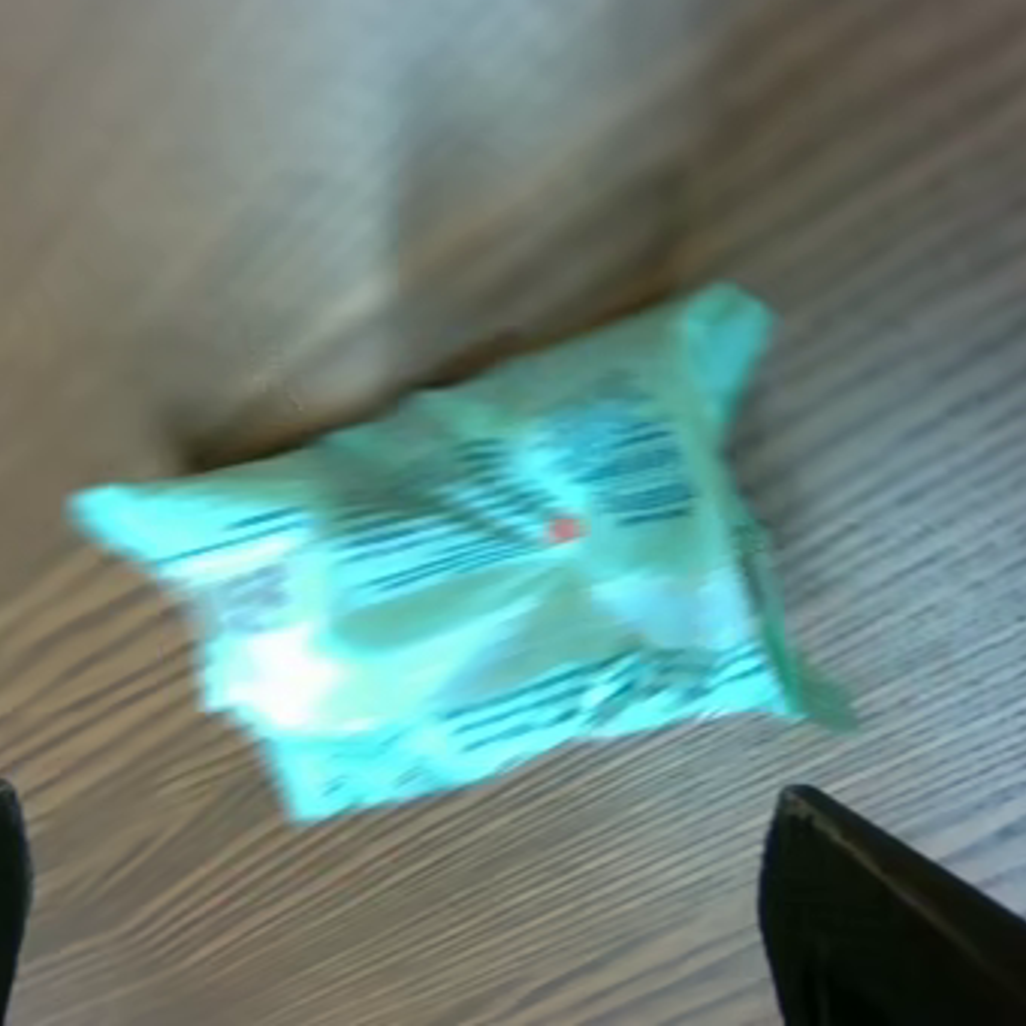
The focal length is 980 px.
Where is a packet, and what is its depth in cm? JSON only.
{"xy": [469, 583], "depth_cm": 16.8}
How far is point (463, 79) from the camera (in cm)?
16.2
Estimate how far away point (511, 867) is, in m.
0.24
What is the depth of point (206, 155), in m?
0.18
